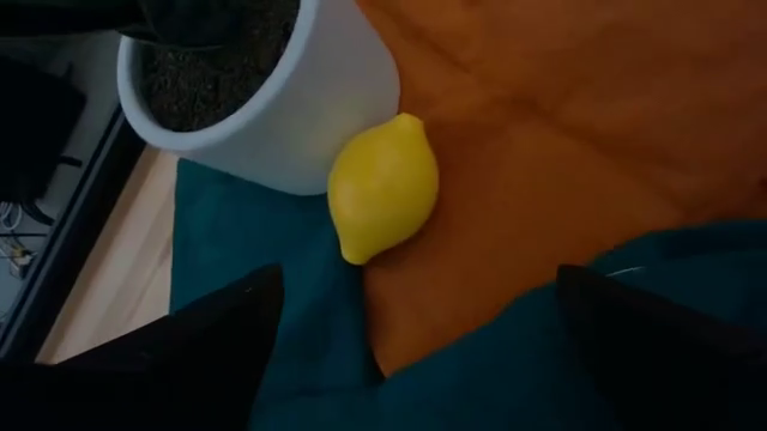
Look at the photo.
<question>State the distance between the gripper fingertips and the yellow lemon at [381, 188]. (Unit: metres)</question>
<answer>0.049 m</answer>
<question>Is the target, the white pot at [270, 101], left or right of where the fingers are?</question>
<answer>left</answer>
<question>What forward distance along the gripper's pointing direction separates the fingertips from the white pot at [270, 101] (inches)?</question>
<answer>1.3 in</answer>
